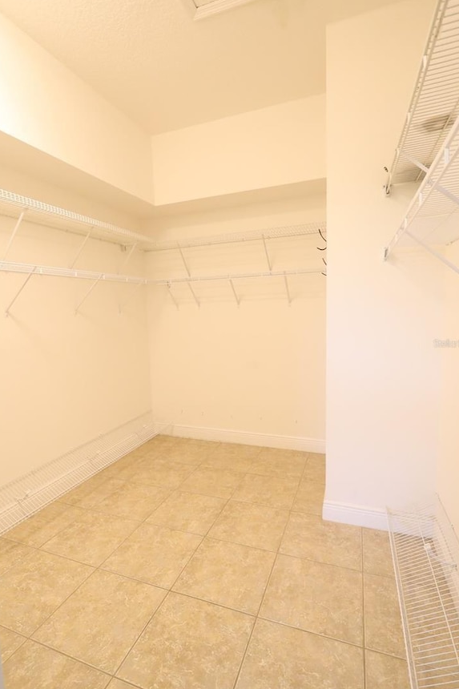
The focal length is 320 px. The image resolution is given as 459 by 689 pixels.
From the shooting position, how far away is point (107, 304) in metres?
2.86

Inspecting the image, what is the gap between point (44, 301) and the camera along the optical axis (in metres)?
2.26

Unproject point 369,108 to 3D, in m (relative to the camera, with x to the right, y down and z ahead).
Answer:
(0.73, -1.23, 1.71)

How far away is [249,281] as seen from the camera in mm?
2961

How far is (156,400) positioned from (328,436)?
80.5 inches

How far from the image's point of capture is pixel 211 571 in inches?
63.8

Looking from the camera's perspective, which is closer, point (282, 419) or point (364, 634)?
point (364, 634)

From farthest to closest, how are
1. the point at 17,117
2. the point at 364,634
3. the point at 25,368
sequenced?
the point at 25,368
the point at 17,117
the point at 364,634

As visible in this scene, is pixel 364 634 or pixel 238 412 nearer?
pixel 364 634

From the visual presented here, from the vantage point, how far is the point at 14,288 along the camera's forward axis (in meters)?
2.06

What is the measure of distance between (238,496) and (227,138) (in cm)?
269

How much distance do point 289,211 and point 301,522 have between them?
2353 mm

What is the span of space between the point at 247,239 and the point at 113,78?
56.0 inches

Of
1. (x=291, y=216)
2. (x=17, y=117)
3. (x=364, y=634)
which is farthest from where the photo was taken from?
(x=291, y=216)

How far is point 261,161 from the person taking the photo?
2456 mm

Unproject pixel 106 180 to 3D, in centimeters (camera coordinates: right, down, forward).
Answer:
(-87, -116, 227)

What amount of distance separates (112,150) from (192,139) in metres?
0.69

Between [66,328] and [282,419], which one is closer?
[66,328]

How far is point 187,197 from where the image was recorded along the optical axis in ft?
8.78

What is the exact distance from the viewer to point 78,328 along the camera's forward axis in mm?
2562

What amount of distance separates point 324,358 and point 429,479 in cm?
123

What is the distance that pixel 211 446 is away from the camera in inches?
122

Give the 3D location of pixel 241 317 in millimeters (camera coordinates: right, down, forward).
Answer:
(108, -252, 3033)
